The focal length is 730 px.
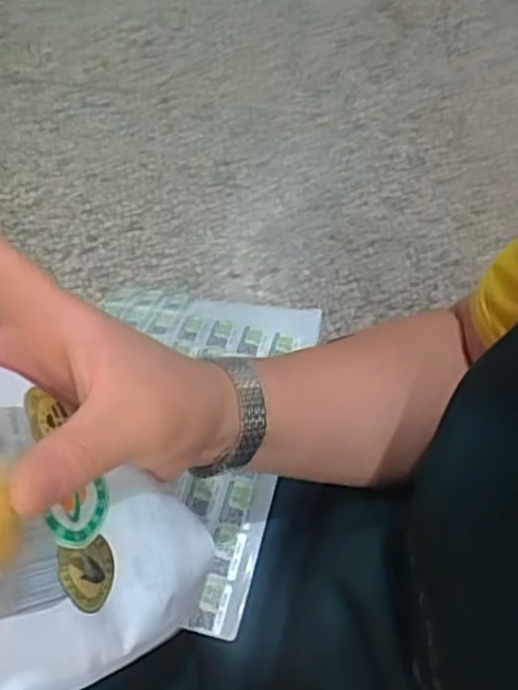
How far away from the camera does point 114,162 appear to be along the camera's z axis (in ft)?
3.88

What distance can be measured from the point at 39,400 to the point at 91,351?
25 millimetres

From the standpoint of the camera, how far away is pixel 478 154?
4.158 feet

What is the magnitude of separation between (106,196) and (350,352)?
33.60 inches

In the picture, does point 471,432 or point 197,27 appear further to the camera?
point 197,27

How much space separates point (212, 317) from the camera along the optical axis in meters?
0.48

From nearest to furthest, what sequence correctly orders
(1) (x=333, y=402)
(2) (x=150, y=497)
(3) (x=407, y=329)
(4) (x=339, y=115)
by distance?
(2) (x=150, y=497)
(1) (x=333, y=402)
(3) (x=407, y=329)
(4) (x=339, y=115)

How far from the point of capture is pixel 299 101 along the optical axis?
1.30 meters

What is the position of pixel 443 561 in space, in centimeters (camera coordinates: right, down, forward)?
(6.7, 7.9, 26.6)

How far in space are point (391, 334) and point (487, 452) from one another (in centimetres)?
13.5

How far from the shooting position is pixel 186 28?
1.38 meters

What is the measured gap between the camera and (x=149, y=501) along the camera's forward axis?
27.7 cm

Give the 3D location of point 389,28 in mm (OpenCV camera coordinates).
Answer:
(250, -608, 1440)

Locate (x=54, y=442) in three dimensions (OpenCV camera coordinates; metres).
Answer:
(-0.065, 0.031, 0.228)

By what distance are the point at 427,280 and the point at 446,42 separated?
22.61 inches

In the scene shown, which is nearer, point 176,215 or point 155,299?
point 155,299

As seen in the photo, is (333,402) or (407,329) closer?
(333,402)

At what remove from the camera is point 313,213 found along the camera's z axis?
1.16 metres

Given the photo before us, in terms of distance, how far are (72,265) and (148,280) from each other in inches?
4.51

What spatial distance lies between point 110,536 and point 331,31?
1.35m

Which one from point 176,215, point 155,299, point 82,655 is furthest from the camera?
point 176,215

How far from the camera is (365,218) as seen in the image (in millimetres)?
1163

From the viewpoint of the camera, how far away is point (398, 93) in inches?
52.35
